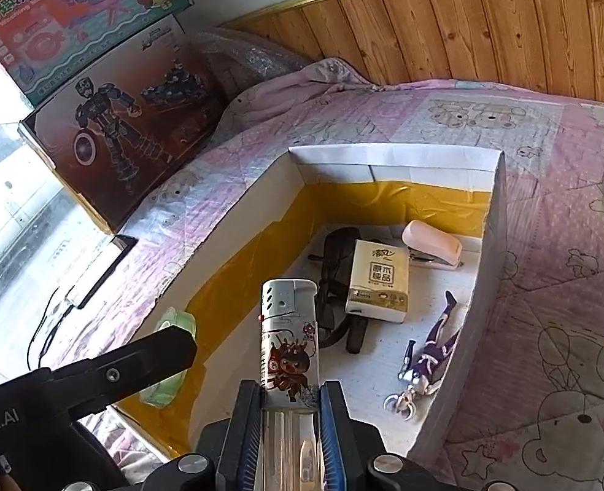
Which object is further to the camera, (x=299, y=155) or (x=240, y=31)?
(x=240, y=31)

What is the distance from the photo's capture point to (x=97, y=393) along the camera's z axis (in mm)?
110

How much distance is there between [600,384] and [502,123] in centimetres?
41.4

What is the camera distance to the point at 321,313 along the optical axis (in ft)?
1.125

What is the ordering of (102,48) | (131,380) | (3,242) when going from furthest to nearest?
(3,242), (102,48), (131,380)

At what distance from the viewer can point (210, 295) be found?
0.334 meters

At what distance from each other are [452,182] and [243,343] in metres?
0.257

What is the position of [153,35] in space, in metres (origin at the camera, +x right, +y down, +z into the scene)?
(-0.333, -0.499, 0.735)

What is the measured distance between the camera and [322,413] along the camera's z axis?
103 millimetres

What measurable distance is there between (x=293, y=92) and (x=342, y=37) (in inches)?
6.43

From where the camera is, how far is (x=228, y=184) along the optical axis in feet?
2.204

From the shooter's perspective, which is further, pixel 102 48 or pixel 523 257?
pixel 102 48

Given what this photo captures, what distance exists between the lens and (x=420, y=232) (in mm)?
347

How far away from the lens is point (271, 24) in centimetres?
75.9

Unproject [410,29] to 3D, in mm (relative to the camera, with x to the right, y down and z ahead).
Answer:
(201, -408, 603)

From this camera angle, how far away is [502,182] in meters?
0.268

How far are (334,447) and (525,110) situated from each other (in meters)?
0.609

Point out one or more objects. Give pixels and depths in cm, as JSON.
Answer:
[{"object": "lighter", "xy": [289, 351], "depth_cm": 12.2}]
